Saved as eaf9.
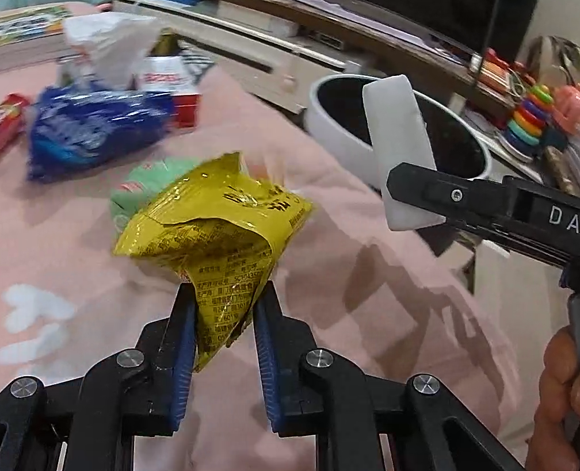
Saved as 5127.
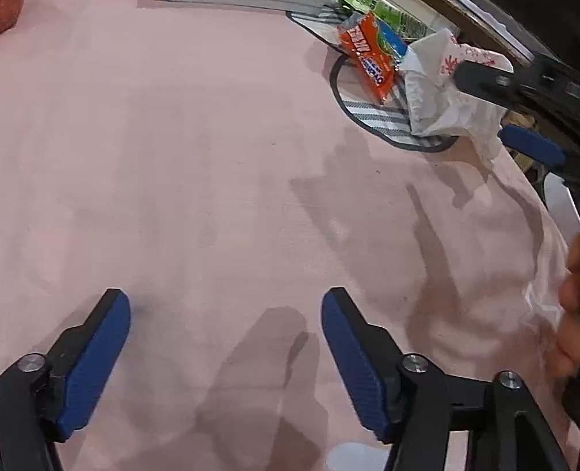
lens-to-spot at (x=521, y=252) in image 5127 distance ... 20.5 cm
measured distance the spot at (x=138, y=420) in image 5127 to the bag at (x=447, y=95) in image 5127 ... 24.3 cm
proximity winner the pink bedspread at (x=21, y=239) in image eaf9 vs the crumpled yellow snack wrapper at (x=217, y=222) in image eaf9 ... the crumpled yellow snack wrapper
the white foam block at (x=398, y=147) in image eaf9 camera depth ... 16.1 cm
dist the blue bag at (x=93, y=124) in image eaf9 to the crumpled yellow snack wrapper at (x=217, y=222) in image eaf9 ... 14.7 cm
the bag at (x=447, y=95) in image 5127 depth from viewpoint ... 21.0 cm
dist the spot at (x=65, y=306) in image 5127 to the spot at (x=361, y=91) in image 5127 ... 22.2 cm
